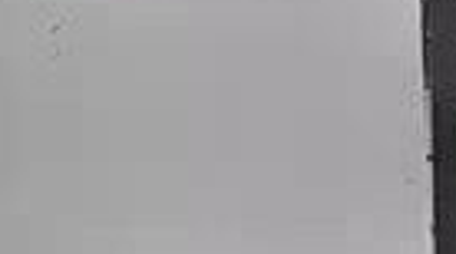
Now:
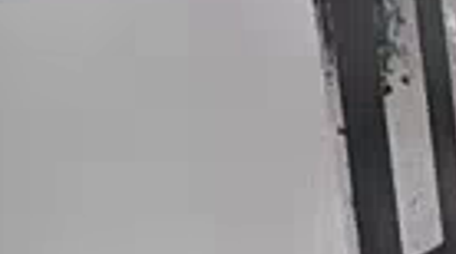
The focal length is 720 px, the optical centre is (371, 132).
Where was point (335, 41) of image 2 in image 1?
[432, 67]
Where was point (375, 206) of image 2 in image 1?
[455, 235]
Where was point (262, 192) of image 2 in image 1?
[353, 238]
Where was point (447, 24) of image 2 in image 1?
out of view
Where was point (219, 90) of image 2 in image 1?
[322, 133]
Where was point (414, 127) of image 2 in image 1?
out of view
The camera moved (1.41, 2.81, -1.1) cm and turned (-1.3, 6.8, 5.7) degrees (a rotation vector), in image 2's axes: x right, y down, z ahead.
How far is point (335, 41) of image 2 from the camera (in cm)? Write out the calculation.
Match in image 1: (432, 67)
Lens distortion: small
Corrected for the turn = (432, 67) rotated by (1.3, -6.8, -5.7) degrees = (339, 49)
Shift in y = 49 − 41 = 8 px, too small to triangulate
Estimated depth ≈ 232.1 cm
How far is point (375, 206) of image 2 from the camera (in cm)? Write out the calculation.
Match in image 1: (455, 235)
Lens distortion: small
Corrected for the turn = (455, 235) rotated by (1.3, -6.8, -5.7) degrees = (378, 213)
Shift in y = 213 − 206 = 7 px, too small to triangulate
Estimated depth ≈ 245.6 cm
